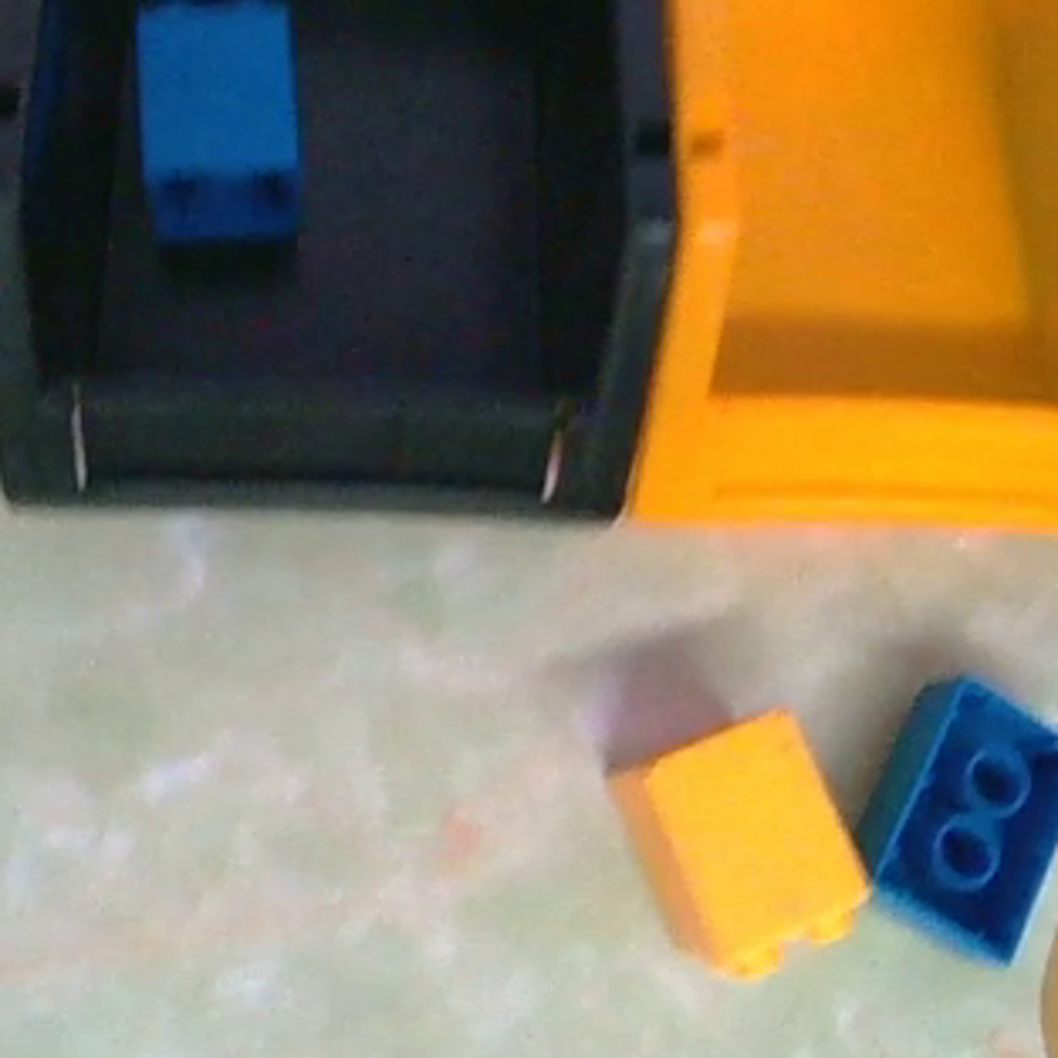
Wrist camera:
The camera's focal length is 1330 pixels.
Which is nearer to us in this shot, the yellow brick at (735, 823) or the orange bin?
the yellow brick
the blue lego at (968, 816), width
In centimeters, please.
4 cm
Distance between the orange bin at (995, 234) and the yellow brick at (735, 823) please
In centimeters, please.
17 cm
